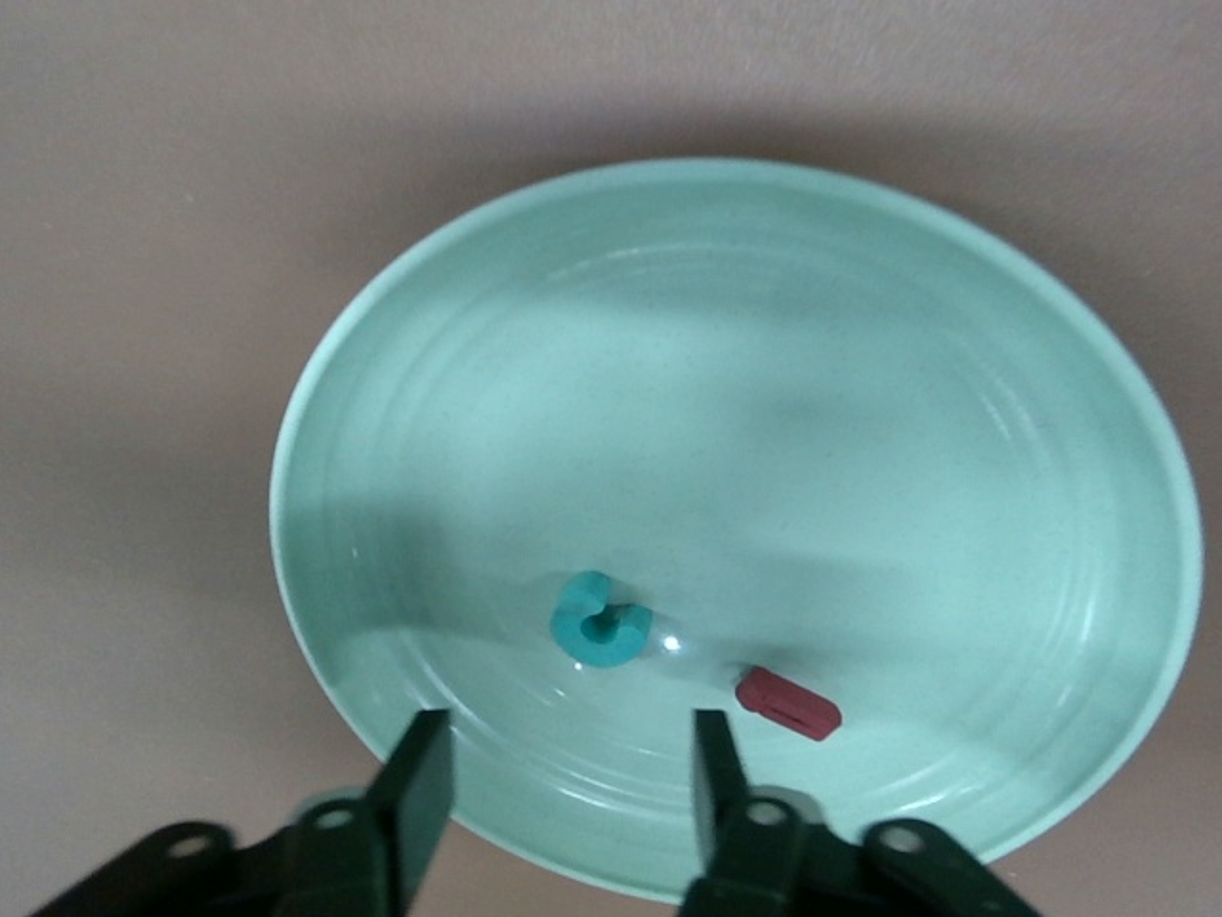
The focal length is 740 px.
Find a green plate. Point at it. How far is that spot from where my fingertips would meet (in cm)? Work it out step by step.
Where the fingertips would meet: pixel (570, 746), depth ≈ 16.4 cm
Green plate: pixel (764, 383), depth ≈ 15.9 cm
Ahead = object depth - fingertip depth = 15.9 - 16.4 = -0.5 cm
Right of the fingertips ≈ 4.2 cm
Down from the fingertips ≈ -8.0 cm
Straight-line distance = √(ahead² + right² + down²) = √((-0.5)² + 4.2² + (-8.0)²) = 9.0 cm
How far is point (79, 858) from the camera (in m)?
0.302
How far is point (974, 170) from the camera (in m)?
0.136
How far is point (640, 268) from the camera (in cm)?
14.9
